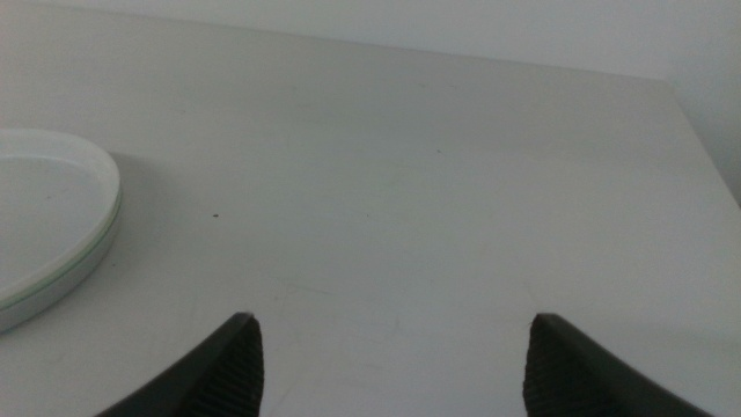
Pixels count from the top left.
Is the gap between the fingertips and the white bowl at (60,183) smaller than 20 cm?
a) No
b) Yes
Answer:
a
